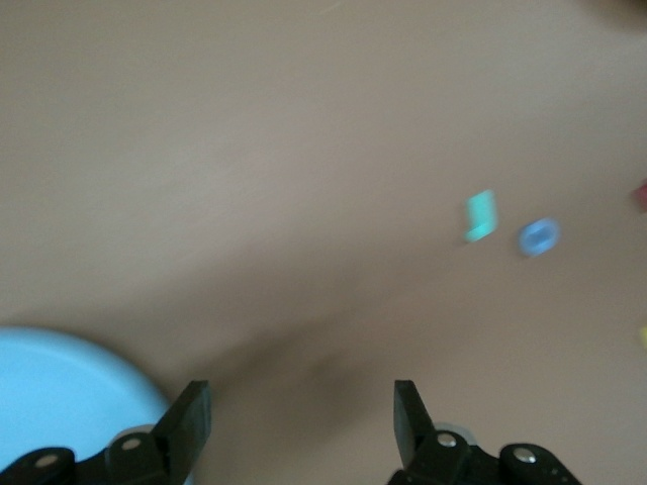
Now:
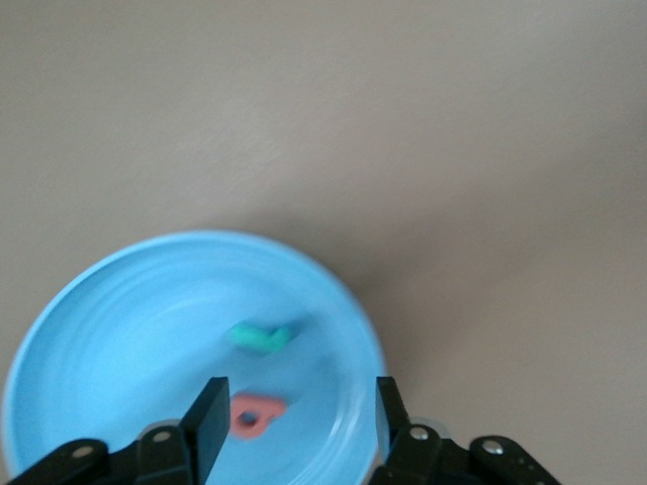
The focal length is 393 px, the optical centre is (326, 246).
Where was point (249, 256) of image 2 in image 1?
[63, 352]
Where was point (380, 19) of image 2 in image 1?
[228, 133]
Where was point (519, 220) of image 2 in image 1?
[355, 325]
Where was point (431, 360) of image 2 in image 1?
[256, 456]
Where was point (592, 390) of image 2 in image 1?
out of view
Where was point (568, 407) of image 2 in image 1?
out of view
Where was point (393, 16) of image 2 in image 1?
[241, 131]
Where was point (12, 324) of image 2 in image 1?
out of view
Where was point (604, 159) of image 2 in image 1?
[442, 272]
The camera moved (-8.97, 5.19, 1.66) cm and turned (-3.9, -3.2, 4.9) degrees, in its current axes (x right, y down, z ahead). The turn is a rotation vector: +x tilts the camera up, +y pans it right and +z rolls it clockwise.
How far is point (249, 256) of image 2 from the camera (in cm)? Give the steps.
Match in image 1: (63, 352)
Lens distortion: small
With the camera's turn undone = (63, 352) rotated by (3.9, 3.2, -4.9) degrees = (106, 341)
Parallax in x = 106 − 249 = -143 px
Pixels from centre = 106 − 326 = -220 px
Depth = (focal length × move right − pixels from centre × move ahead) / parallax = (393 × (-8.97) − (-220) × 1.66) / (-143) = (-3525.21 − (-365.2)) / (-143) = -3160.01 / (-143) = 22.1 cm
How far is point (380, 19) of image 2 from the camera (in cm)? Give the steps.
Match in image 1: (228, 133)
Lens distortion: small
With the camera's turn undone = (228, 133) rotated by (3.9, 3.2, -4.9) degrees = (239, 113)
Parallax in x = 239 − 380 = -141 px
Pixels from centre = 239 − 326 = -87 px
Depth = (focal length × move right − pixels from centre × move ahead) / parallax = (393 × (-8.97) − (-87) × 1.66) / (-141) = (-3525.21 − (-144.42)) / (-141) = -3380.79 / (-141) = 24.0 cm
